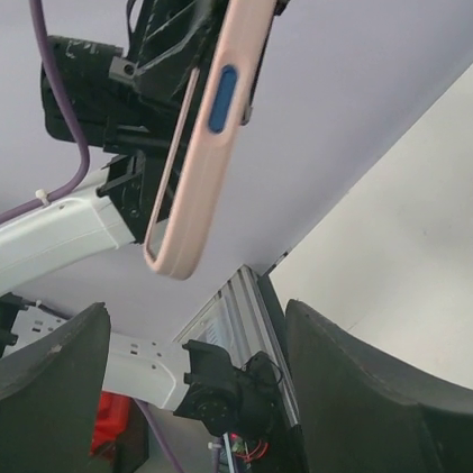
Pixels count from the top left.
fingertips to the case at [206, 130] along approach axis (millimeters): 24
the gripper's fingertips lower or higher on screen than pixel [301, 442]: higher
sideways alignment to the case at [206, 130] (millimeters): right: 3
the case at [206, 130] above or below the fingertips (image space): above
